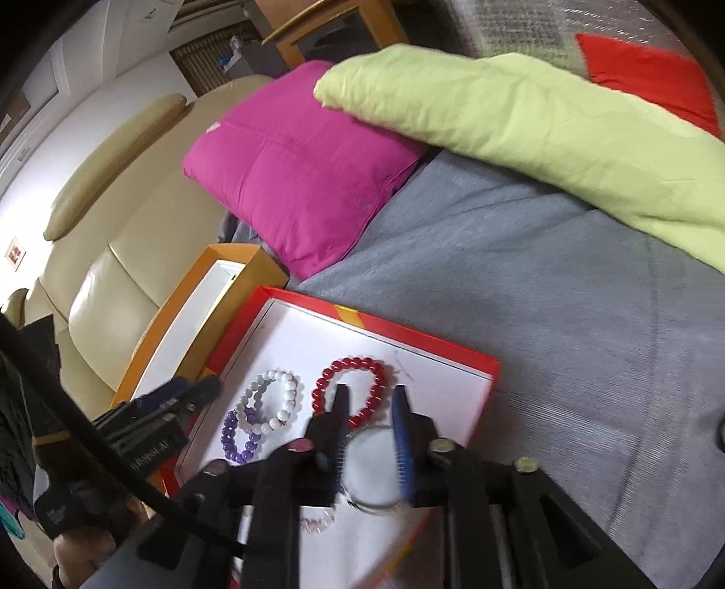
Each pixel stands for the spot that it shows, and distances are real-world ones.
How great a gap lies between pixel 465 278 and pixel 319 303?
0.426 ft

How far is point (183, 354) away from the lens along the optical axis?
1.190 ft

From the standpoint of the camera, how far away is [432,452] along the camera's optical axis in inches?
3.07

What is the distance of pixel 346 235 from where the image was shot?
0.314 metres

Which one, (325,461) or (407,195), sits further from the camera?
(407,195)

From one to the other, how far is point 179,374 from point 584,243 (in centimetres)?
43.2

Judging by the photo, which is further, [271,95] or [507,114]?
[271,95]

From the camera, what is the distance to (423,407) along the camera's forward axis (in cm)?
17.8

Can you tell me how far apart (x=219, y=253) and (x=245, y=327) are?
192 millimetres

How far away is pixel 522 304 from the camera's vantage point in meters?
0.195

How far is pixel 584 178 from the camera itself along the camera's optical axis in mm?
180

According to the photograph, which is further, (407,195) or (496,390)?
(407,195)

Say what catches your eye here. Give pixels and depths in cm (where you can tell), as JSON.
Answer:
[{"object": "thin metal bangle", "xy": [362, 505]}, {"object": "grey blanket", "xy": [544, 317], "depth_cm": 18.1}]

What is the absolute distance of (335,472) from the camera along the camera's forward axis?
0.077 m

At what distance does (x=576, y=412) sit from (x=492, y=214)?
208mm

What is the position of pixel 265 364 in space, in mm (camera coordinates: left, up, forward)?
(104, -46, 267)

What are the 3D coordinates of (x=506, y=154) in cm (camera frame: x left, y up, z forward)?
(-13.9, 16.6, 21.9)

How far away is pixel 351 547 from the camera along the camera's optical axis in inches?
5.40
